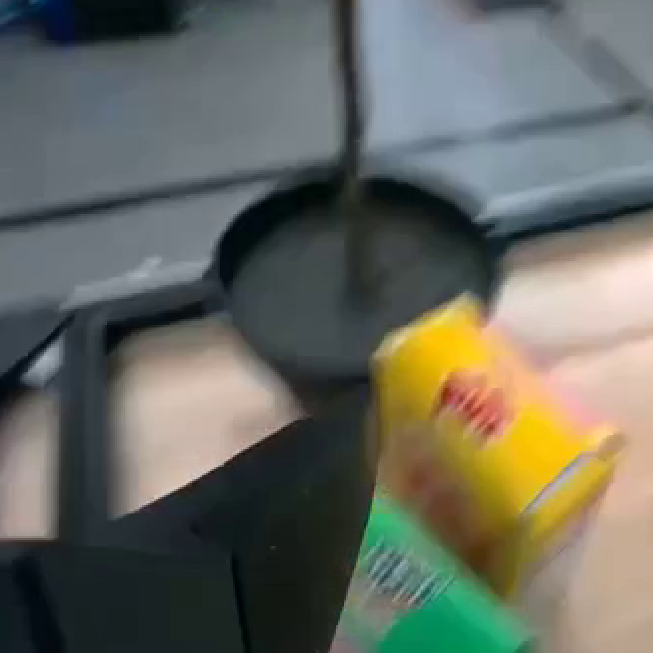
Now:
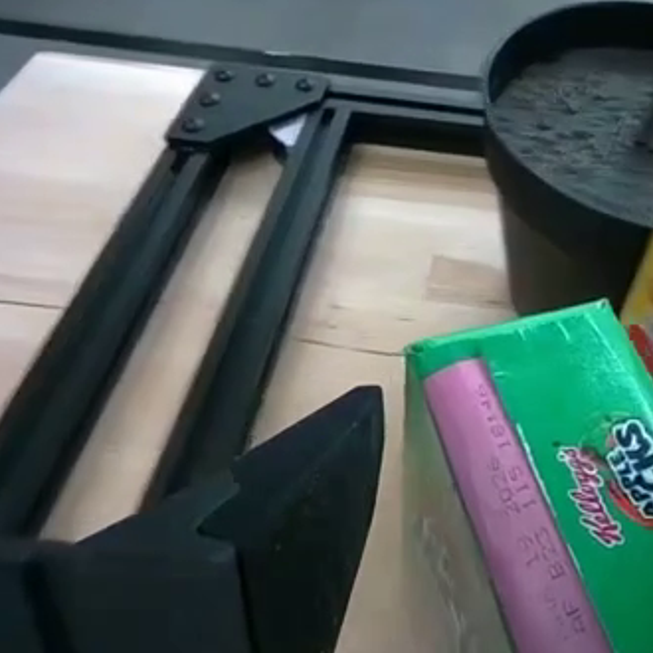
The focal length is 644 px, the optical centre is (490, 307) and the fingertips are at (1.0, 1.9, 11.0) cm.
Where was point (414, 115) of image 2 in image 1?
[160, 309]
